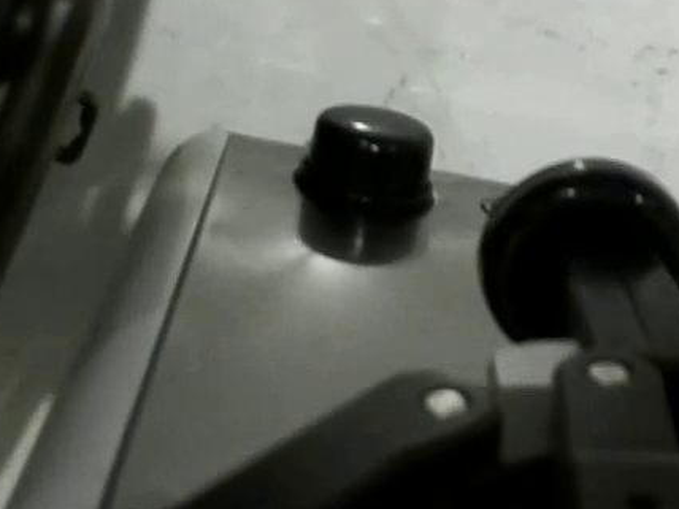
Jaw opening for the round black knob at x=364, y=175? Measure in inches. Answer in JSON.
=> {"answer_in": 1.1}
